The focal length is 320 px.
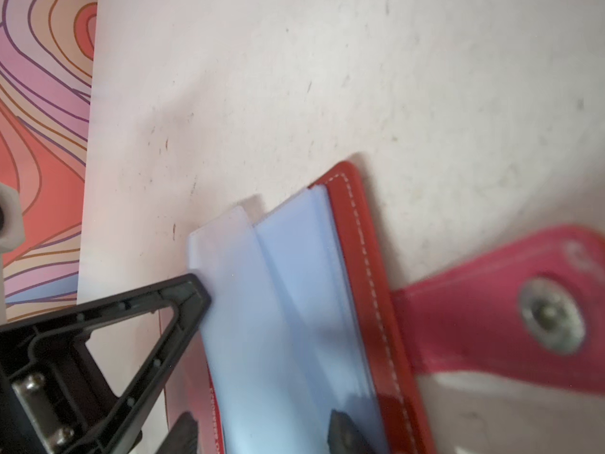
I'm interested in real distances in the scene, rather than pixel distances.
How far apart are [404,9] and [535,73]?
43mm

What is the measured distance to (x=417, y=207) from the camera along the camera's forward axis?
3.74 inches

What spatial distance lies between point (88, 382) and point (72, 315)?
3.0 cm

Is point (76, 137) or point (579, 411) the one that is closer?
point (579, 411)

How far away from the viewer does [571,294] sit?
7.1 centimetres

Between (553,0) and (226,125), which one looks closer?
(553,0)

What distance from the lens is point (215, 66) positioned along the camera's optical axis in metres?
0.182

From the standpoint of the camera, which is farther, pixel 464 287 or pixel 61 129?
pixel 61 129

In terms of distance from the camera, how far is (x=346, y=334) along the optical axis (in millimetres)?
97

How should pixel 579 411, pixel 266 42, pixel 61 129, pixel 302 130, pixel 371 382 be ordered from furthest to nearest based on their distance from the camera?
pixel 61 129, pixel 266 42, pixel 302 130, pixel 371 382, pixel 579 411

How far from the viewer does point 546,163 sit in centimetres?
7.7

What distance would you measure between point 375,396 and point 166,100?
229 millimetres

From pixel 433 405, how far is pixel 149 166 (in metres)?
0.243

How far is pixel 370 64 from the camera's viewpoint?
11.0 cm

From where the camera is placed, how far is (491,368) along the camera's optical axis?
0.078 metres

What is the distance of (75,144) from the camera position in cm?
47.2

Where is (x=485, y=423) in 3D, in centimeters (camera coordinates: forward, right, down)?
(7.8, 4.1, 4.2)

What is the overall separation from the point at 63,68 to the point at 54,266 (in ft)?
0.947

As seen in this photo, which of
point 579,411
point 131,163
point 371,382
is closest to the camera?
point 579,411

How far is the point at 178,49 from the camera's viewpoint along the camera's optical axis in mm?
222

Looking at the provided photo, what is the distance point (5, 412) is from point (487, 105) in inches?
6.58

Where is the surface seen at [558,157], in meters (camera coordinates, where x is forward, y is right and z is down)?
(0.076, 0.052, -0.013)

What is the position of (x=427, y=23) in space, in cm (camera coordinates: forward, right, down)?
(9.8, 3.4, -5.3)
